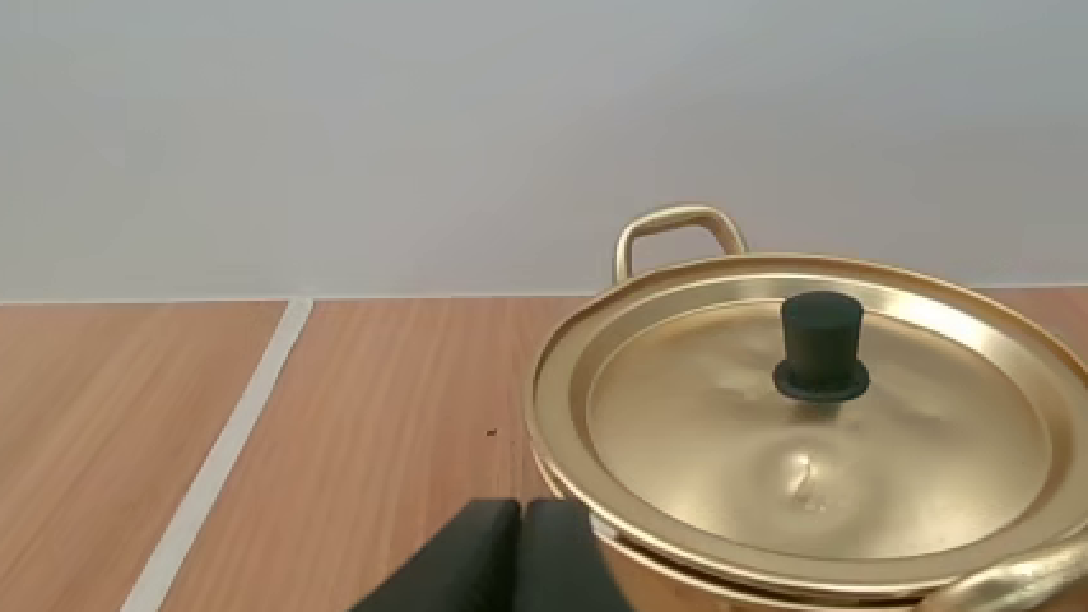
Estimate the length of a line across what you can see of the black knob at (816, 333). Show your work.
Real size ~ 3.2 cm
Opposite edges: (813, 291), (823, 400)
Size in pixels = sqrt((823 - 813)**2 + (400 - 291)**2) = 109 px
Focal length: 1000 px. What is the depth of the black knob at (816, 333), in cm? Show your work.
Depth = focal length * real size / size in pixels = 1000 * 3.2 / 109 = 29.4 cm
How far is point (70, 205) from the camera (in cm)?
47.6
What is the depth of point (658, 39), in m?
0.444
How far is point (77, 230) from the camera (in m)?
0.482
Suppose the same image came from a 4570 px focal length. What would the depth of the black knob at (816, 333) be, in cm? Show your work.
Depth = focal length * real size / size in pixels = 4570 * 3.2 / 109 = 134.2 cm
